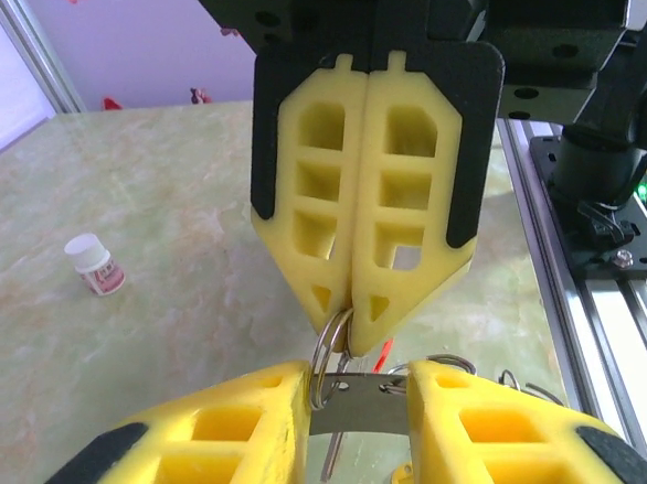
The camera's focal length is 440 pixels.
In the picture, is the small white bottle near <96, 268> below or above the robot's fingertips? above
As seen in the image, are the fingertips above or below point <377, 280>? below
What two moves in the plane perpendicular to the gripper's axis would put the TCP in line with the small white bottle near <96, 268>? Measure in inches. left: 8.7 / down: 5.5
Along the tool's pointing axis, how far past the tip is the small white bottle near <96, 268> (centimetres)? 22.1
